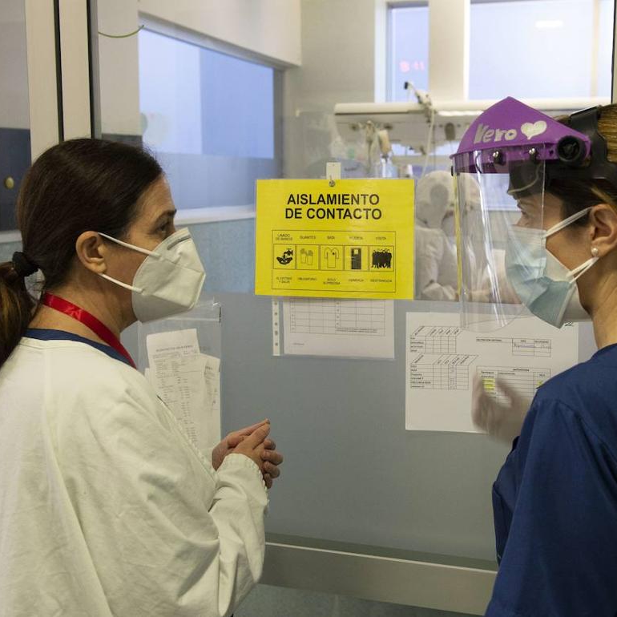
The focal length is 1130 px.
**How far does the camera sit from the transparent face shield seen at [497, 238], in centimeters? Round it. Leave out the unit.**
133

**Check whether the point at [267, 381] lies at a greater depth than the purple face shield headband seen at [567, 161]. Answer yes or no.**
yes

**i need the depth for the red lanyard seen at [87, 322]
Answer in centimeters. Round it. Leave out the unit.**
132

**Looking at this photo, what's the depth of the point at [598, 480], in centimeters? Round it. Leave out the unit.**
109

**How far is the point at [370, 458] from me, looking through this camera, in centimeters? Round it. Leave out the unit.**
173

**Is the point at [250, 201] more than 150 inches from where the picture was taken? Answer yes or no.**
no

